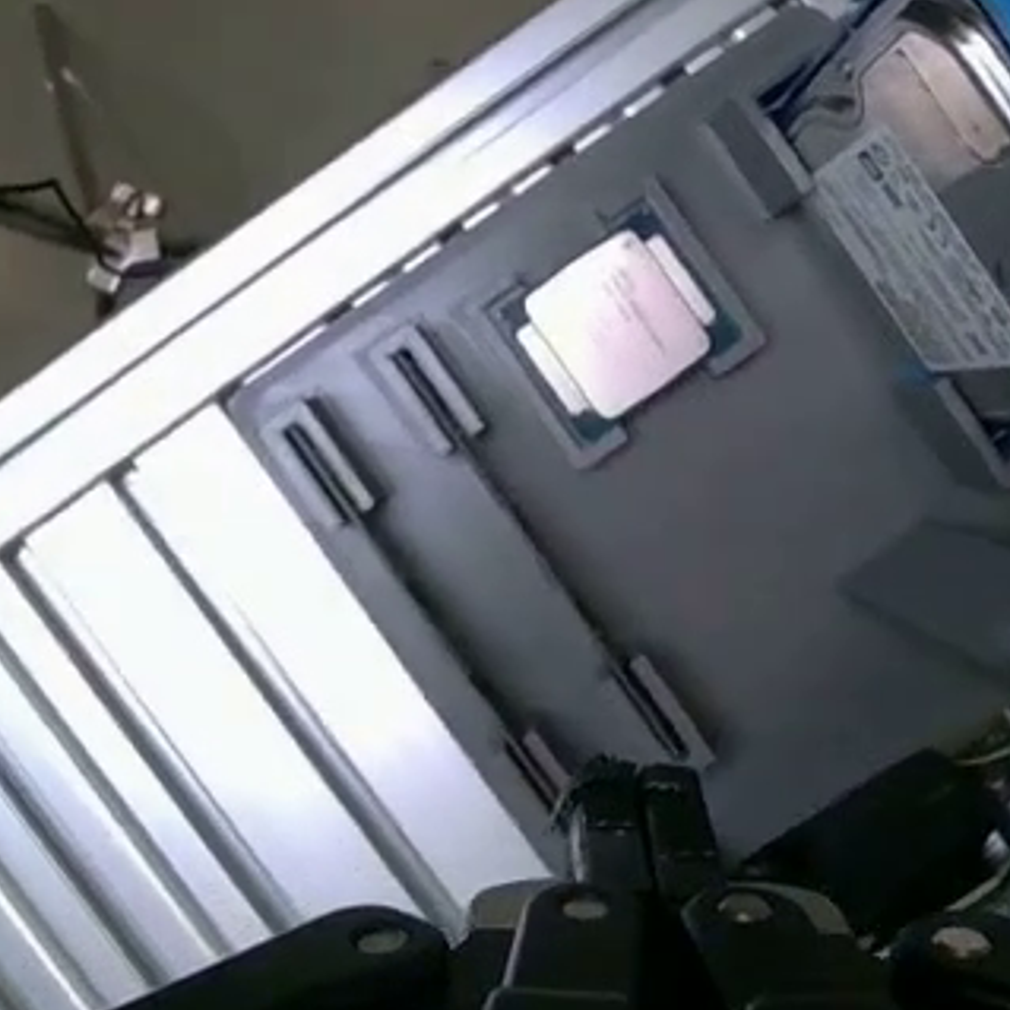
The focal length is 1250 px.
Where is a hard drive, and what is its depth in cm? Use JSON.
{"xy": [957, 191], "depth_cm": 25.0}
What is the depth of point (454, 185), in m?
0.364
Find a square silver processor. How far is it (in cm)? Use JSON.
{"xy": [622, 324], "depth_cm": 34.4}
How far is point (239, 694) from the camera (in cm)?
36.6
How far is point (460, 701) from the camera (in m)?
0.361
